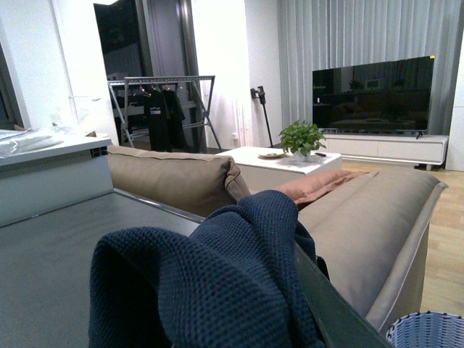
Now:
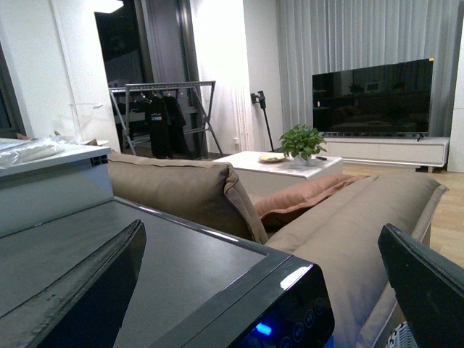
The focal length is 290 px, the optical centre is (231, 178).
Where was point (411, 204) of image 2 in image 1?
[411, 200]
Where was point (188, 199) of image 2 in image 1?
[188, 192]
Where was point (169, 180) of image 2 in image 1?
[169, 173]
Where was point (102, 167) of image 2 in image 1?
[102, 159]
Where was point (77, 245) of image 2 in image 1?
[77, 236]
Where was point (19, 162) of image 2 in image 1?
[18, 151]
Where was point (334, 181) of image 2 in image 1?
[334, 177]
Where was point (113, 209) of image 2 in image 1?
[113, 201]
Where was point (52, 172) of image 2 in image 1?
[52, 162]
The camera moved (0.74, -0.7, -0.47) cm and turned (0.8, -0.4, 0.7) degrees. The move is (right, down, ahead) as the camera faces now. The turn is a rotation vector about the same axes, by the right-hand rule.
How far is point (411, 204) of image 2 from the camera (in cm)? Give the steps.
Match in image 1: (411, 200)
Lens distortion: small
With the camera's turn undone = (411, 200) rotated by (-0.8, 0.4, -0.7) degrees = (414, 202)
Disparity in x = 414 − 411 = 3 px, too small to triangulate
Depth by eye ≈ 91.6 cm
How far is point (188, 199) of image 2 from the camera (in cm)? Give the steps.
Match in image 1: (188, 192)
Lens distortion: small
With the camera's turn undone = (188, 192) rotated by (-0.8, 0.4, -0.7) degrees = (190, 197)
Disparity in x = 190 − 188 = 2 px, too small to triangulate
Depth by eye ≈ 79.2 cm
